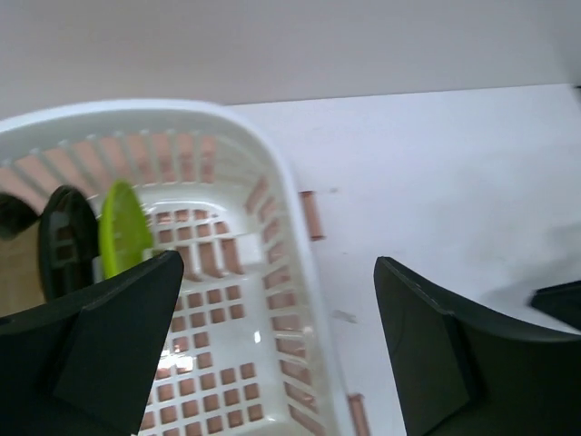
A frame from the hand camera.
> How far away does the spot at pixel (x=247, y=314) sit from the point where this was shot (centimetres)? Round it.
About 41 centimetres from the camera.
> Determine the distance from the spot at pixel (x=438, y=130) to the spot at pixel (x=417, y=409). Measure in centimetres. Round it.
Straight line: 54 centimetres.
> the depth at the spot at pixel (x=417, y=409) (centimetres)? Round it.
Estimated at 10 centimetres.
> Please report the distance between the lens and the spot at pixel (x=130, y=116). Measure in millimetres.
Roughly 295 millimetres from the viewpoint.
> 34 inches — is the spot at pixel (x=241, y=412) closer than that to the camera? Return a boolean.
true
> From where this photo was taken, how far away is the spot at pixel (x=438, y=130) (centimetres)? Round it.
That's 56 centimetres.
